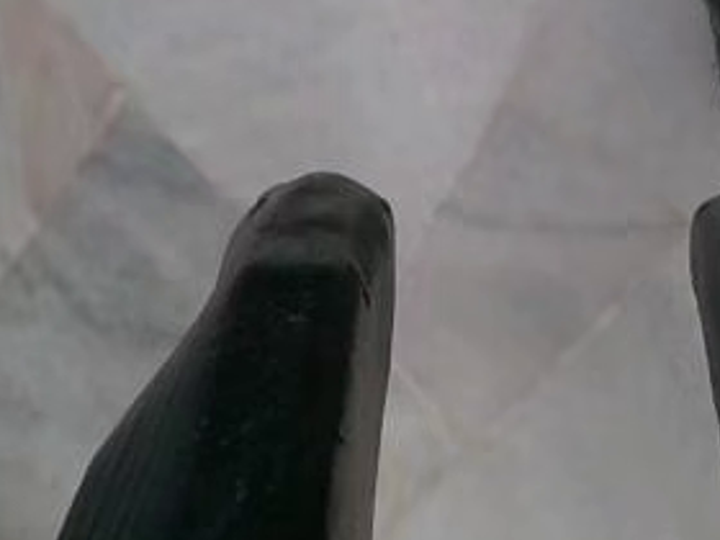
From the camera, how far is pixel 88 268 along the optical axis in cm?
70.4

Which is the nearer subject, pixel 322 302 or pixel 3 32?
pixel 322 302

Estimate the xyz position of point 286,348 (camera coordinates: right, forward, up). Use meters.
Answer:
(-0.004, 0.068, -0.005)

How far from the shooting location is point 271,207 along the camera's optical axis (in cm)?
8.9

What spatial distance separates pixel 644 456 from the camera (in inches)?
27.12

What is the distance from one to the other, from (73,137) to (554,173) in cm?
30.0

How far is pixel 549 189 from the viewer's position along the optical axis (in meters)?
0.628

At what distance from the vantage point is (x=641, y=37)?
58.3 centimetres

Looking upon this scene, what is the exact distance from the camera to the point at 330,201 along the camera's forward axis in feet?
0.289

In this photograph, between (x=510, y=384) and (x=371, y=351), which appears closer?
(x=371, y=351)

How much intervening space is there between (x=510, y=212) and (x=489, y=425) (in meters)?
0.150

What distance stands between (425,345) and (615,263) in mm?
134

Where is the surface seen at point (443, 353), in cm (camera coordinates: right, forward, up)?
(5.5, 68.3, -5.3)

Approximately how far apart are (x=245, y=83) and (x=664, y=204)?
10.42 inches

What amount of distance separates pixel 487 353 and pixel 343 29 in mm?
226

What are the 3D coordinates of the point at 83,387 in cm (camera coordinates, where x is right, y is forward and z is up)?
(-18.5, 74.3, -7.7)

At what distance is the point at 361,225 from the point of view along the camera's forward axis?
0.085 meters

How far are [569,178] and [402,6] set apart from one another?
0.144 metres

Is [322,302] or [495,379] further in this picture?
[495,379]

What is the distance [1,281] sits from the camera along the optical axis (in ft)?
2.361

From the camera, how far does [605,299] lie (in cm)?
65.0
